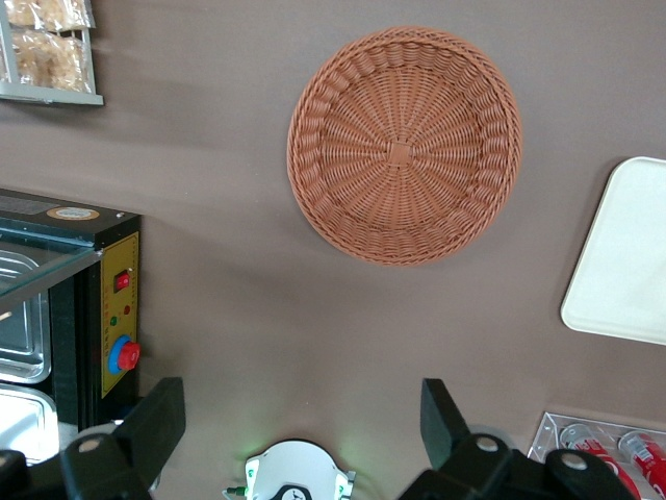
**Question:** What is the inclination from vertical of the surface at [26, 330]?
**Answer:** around 83 deg

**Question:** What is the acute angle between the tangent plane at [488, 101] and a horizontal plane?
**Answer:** around 60 deg

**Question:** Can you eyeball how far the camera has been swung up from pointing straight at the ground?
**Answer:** around 17 deg

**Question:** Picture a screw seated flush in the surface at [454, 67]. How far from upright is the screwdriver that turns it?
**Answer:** around 58 deg

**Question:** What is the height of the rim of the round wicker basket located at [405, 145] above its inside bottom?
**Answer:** around 2 inches

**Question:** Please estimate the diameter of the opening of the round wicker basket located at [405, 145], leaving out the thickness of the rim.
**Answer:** around 11 inches

